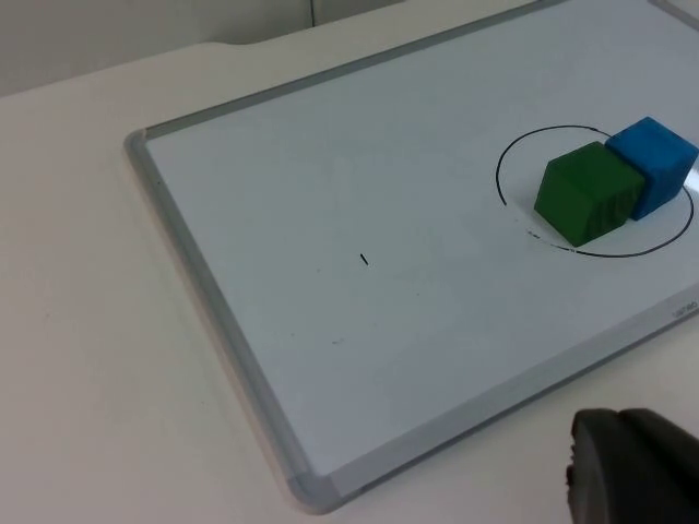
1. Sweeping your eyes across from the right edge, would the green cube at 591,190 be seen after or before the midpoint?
before
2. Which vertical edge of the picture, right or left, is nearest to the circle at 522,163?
right
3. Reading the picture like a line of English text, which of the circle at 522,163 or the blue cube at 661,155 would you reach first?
the circle
